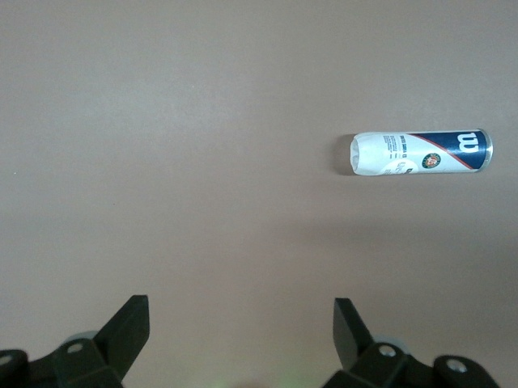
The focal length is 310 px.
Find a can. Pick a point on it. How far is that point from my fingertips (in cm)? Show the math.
Where the fingertips would meet: pixel (241, 315), depth ~ 16.4 cm
Can: pixel (447, 151), depth ~ 50.7 cm
Ahead = object depth - fingertip depth = 50.7 - 16.4 = 34.3 cm
Right of the fingertips ~ 31.3 cm
Down from the fingertips ~ -13.7 cm
Total distance = sqrt(ahead**2 + right**2 + down**2) = sqrt(34.3**2 + 31.3**2 + (-13.7)**2) = 48.4 cm
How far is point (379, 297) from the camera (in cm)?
63.1
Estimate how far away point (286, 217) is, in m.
0.61
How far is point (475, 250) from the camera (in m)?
0.61
